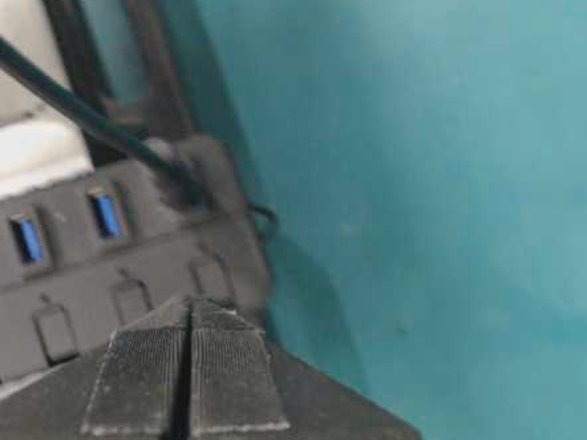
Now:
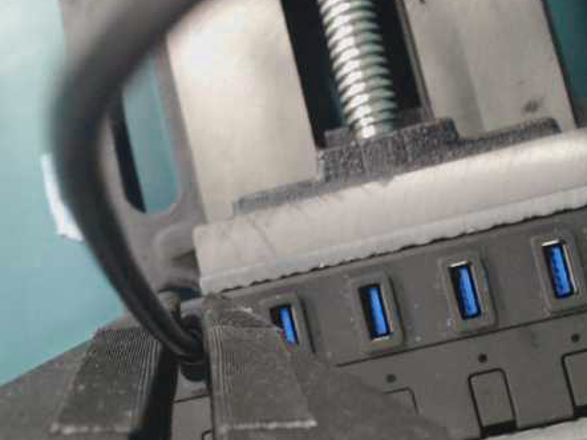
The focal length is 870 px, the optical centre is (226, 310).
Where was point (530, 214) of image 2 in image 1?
[4, 194]
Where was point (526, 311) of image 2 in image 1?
[2, 279]
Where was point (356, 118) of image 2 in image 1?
out of view
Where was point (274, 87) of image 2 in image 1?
out of view
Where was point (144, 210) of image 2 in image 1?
out of view
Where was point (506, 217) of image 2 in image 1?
out of view
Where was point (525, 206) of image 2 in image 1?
out of view
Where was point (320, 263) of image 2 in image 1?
out of view
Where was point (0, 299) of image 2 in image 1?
out of view
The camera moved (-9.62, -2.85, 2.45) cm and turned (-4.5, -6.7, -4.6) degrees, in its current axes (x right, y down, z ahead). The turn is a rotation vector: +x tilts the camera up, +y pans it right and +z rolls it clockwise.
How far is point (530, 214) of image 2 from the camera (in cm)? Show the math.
Same point in image 1: (4, 194)
Lens distortion: small
Corrected for the turn = (4, 194) rotated by (4.5, 6.7, 4.6) degrees = (120, 114)
Parallax in x = 120 − 530 = -410 px
Pixels from centre = 120 − 226 = -106 px
Depth = (focal length × move right − pixels from centre × move ahead) / parallax = (870 × (-9.62) − (-106) × 2.45) / (-410) = (-8369.4 − (-259.7)) / (-410) = -8109.7 / (-410) = 19.8 cm
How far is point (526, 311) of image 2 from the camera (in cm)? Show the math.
Same point in image 1: (2, 279)
Lens distortion: small
Corrected for the turn = (2, 279) rotated by (4.5, 6.7, 4.6) degrees = (112, 198)
Parallax in x = 112 − 526 = -414 px
Pixels from centre = 112 − 226 = -114 px
Depth = (focal length × move right − pixels from centre × move ahead) / parallax = (870 × (-9.62) − (-114) × 2.45) / (-414) = (-8369.4 − (-279.3)) / (-414) = -8090.1 / (-414) = 19.5 cm
